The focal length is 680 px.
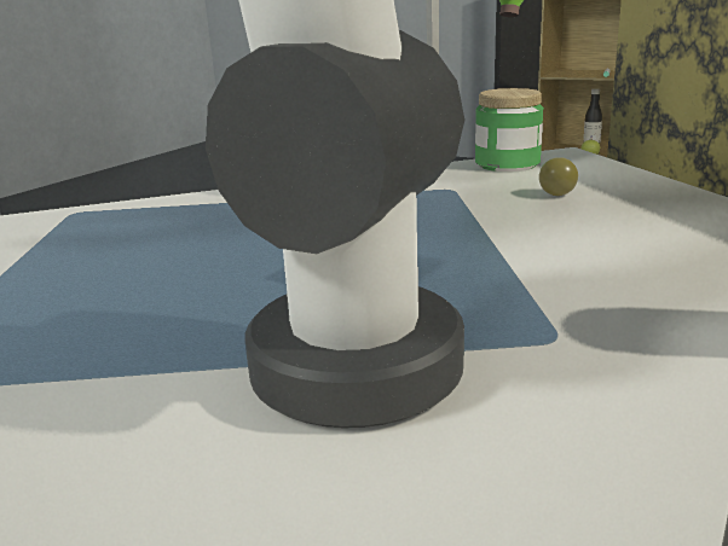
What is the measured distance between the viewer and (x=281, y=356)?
0.376 meters

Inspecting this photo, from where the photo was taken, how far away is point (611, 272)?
1.823ft

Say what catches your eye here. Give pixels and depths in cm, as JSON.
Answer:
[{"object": "jar", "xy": [508, 129], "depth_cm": 84.5}, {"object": "ball", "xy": [558, 176], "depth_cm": 73.7}]

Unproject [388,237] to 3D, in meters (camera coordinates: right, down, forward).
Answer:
(0.013, -0.019, 0.361)

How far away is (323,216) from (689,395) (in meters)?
0.235

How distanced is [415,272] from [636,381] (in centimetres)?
14.8

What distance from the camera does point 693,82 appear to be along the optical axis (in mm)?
837

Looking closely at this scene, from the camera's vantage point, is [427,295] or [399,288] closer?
[399,288]

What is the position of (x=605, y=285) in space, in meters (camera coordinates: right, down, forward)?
(0.190, 0.010, 0.532)

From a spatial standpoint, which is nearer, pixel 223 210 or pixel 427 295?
pixel 427 295

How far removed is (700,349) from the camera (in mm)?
434

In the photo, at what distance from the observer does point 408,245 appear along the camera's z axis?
376mm

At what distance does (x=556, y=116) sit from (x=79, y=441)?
2553 mm

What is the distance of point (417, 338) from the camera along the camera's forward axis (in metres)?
0.388

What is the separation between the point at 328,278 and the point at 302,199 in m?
0.051

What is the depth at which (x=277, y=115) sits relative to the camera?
32.2 cm

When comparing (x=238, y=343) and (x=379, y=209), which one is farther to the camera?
(x=238, y=343)

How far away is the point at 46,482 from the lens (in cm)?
34.3
